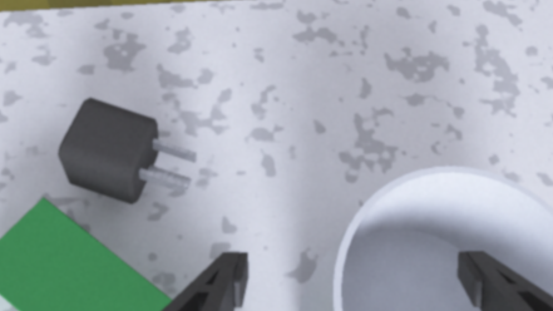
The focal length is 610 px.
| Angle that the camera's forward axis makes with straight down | 26° |
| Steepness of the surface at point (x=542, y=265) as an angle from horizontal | 90° |
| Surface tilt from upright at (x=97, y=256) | 90° |
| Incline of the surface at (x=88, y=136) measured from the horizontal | 0° |
